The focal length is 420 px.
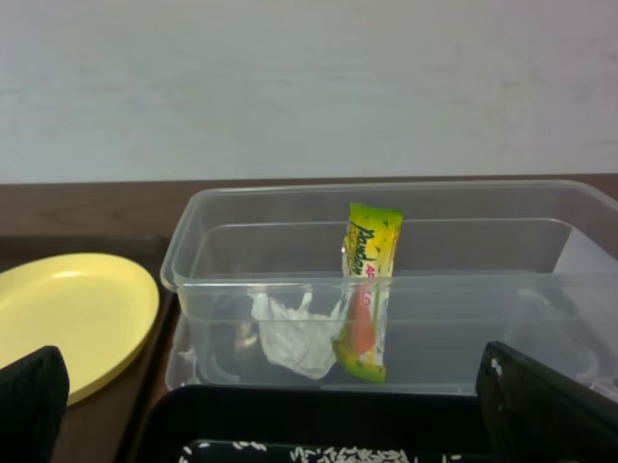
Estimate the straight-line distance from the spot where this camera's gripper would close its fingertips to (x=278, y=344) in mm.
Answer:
177

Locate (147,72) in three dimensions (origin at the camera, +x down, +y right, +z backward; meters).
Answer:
(-0.213, -0.216, -0.535)

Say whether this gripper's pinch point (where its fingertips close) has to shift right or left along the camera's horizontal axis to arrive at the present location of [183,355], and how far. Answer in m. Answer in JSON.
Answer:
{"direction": "left", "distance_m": 0.086}

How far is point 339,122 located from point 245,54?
154 millimetres

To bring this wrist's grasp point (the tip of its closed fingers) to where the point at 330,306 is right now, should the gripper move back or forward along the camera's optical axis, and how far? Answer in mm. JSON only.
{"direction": "forward", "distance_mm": 157}

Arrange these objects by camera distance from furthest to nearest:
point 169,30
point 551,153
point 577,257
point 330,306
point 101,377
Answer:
point 551,153 → point 169,30 → point 577,257 → point 101,377 → point 330,306

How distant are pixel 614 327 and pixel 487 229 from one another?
0.403 ft

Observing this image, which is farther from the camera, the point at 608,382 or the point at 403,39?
the point at 403,39

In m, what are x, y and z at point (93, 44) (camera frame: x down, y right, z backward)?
(-0.245, -0.281, -0.514)

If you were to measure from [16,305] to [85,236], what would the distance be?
110 millimetres

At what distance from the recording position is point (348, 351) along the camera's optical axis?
0.272 meters

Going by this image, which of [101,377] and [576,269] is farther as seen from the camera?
[576,269]

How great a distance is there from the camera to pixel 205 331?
0.259m

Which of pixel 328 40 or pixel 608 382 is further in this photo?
pixel 328 40

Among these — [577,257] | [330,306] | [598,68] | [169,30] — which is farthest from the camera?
[598,68]

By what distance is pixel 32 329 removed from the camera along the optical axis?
0.330 metres

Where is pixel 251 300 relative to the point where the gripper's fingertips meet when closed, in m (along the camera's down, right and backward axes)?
(0.006, -0.024, -0.152)

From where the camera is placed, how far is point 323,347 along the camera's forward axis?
0.270m

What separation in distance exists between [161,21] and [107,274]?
0.330m

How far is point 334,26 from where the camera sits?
52.2 cm

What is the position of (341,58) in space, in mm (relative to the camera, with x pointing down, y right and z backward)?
(-222, 41, -540)

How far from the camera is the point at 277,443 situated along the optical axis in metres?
0.258

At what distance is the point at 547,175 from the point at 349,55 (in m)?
0.336

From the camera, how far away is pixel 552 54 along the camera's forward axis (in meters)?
0.552

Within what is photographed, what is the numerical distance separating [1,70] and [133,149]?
0.200 meters

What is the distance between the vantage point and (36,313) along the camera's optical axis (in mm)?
347

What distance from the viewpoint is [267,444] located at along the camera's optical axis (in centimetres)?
25.7
